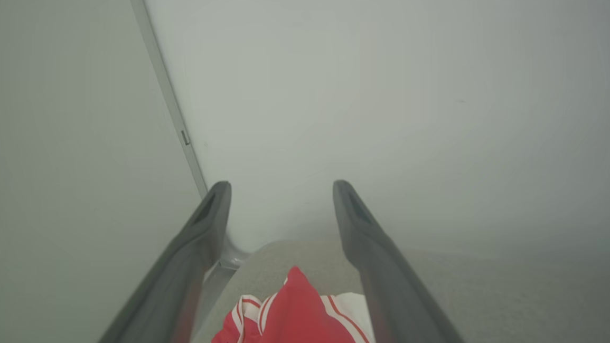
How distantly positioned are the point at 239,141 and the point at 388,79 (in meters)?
0.338

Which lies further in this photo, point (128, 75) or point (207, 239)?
point (128, 75)

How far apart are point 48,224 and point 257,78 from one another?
410 millimetres

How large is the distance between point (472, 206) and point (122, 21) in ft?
2.353

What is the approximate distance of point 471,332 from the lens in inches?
9.98

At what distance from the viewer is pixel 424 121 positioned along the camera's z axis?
442 mm

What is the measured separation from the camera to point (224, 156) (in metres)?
0.622

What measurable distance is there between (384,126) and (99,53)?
500 mm

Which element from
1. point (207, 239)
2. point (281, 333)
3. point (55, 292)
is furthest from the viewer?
point (55, 292)

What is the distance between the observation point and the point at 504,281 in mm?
306

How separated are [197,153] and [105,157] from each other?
24.1 cm

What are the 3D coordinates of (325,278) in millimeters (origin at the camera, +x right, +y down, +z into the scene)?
(26, 139, 340)

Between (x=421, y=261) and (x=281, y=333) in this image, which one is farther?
(x=421, y=261)

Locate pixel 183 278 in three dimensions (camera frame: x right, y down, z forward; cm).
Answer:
(-3.2, 2.8, 6.6)

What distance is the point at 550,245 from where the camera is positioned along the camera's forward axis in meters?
0.467

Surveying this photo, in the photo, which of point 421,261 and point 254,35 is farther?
point 254,35

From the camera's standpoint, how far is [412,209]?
525 millimetres

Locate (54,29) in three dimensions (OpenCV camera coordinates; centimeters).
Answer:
(-36.2, -20.6, 33.6)

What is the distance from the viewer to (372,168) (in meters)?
0.511

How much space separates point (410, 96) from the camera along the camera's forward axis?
0.431 meters

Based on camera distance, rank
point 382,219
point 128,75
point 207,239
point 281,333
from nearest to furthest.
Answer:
1. point 207,239
2. point 281,333
3. point 128,75
4. point 382,219

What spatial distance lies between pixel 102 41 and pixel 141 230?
34.4 centimetres

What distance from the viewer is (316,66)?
0.455 metres
